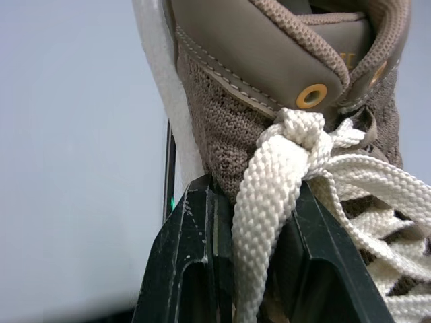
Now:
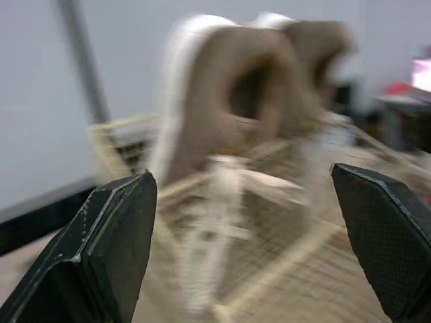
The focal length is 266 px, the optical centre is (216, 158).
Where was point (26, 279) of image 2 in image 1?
on the gripper
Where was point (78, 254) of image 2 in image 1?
on the gripper
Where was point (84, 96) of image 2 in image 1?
[163, 208]
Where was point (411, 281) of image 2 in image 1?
on the gripper
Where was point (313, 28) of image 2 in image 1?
out of view
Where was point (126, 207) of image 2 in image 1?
on the gripper
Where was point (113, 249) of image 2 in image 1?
on the gripper
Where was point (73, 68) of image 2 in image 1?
[163, 180]
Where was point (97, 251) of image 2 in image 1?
on the gripper
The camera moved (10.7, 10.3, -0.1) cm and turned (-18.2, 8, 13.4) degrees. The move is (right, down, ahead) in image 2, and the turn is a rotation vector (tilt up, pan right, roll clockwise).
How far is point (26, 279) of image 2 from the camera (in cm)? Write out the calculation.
Match in image 1: it moves with the camera, so can't triangulate
Estimated depth ~ 5.3 cm
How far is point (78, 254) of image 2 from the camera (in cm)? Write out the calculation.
Match in image 1: it moves with the camera, so can't triangulate
Estimated depth ~ 5.5 cm
